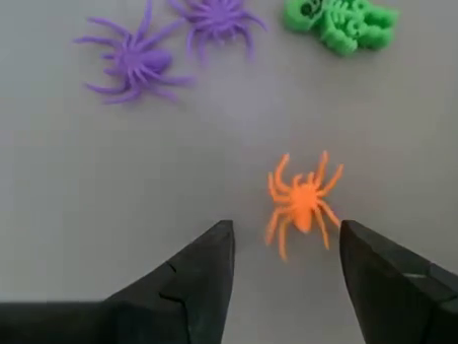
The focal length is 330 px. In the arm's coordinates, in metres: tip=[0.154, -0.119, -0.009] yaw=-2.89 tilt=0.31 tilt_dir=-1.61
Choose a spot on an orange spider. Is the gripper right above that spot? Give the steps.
Orange spider: at (300, 204)
Spot straight below the gripper: (283, 229)
Gap right in the image ≈ 0.005 m
Gap up in the image ≈ 0.010 m
Image right, in the arm's axes = (cos(yaw), sin(yaw)) = (cos(-2.89), sin(-2.89)) = (-0.969, -0.249)
Image up, in the arm's axes = (-sin(yaw), cos(yaw)) = (0.249, -0.969)
Move = gap right · image right + gap up · image up = 0.005 · (-0.969, -0.249) + 0.010 · (0.249, -0.969) = (-0.002, -0.011) m
New position = tip + move = (0.154, -0.119) + (-0.002, -0.011) = (0.152, -0.130) m
Distance to move = √((-0.002)² + (-0.011)²) = 0.011 m
Lined up (within 0.02 m)? 0.011 < 0.02, so yes
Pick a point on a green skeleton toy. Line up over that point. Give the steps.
Green skeleton toy: at (344, 23)
Spot straight below the gripper: (283, 229)
Gap right in the image ≈ 0.020 m
Gap up in the image ≈ 0.072 m
Image right, in the arm's axes = (cos(yaw), sin(yaw)) = (cos(-2.89), sin(-2.89)) = (-0.969, -0.249)
Image up, in the arm's axes = (-sin(yaw), cos(yaw)) = (0.249, -0.969)
Move = gap right · image right + gap up · image up = 0.020 · (-0.969, -0.249) + 0.072 · (0.249, -0.969) = (-0.001, -0.075) m
New position = tip + move = (0.154, -0.119) + (-0.001, -0.075) = (0.153, -0.194) m
Distance to move = √((-0.001)² + (-0.075)²) = 0.075 m
Lined up already (within 0.02 m)? 0.075 ≥ 0.02, so no
